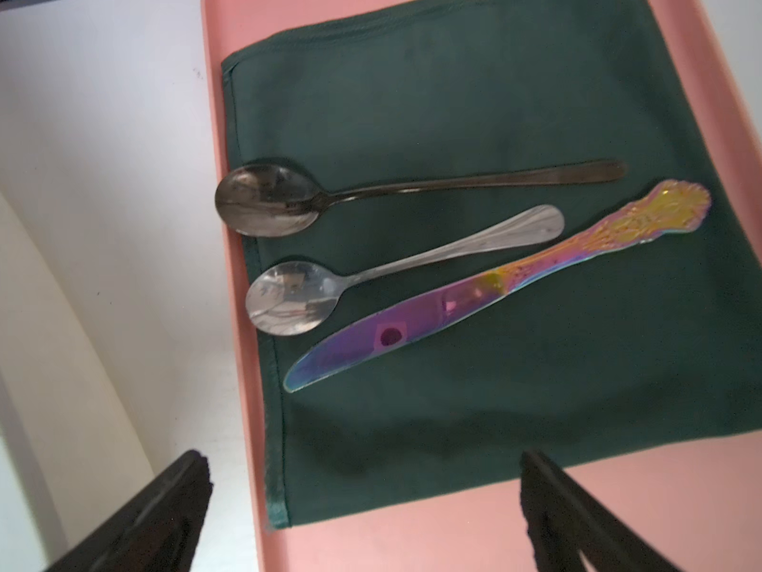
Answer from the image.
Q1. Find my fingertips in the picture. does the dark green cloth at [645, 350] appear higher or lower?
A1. Higher

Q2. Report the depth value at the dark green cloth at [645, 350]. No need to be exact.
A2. 149 millimetres

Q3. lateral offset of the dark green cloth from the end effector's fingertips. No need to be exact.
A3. Right 132 millimetres

